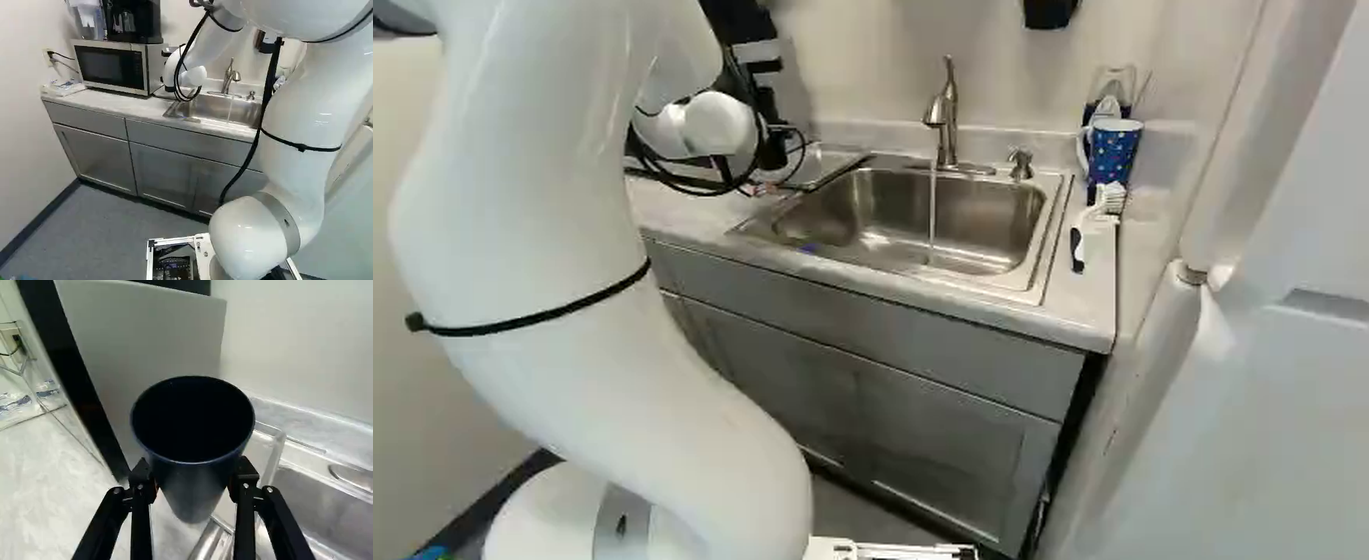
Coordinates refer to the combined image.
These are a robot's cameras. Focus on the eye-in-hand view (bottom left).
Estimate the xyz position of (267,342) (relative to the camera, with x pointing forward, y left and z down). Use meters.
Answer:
(0.363, -0.203, -0.221)

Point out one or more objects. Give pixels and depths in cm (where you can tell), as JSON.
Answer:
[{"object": "dark blue cup", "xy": [194, 499]}, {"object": "sink", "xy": [326, 508], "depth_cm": 31.1}, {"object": "clear-walled tray", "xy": [270, 455]}]

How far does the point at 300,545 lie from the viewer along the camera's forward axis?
3.08 inches

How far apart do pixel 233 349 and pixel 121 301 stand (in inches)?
13.88

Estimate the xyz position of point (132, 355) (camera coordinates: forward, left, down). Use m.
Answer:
(0.185, 0.080, -0.095)

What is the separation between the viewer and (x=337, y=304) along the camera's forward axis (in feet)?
0.854

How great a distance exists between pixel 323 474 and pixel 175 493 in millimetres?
384

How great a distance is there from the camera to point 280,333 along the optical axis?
33.8 cm

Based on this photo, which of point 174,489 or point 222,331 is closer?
point 174,489

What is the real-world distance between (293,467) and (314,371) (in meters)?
0.242

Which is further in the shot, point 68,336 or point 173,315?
point 173,315

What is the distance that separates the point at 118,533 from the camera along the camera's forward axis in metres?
0.108

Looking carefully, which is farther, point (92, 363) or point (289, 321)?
point (289, 321)

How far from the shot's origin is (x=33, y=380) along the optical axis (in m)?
0.485

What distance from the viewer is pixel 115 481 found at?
24.9 centimetres

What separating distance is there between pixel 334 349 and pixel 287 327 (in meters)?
0.114

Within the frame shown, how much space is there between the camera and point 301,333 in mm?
316

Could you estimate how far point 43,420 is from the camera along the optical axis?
1.471 feet
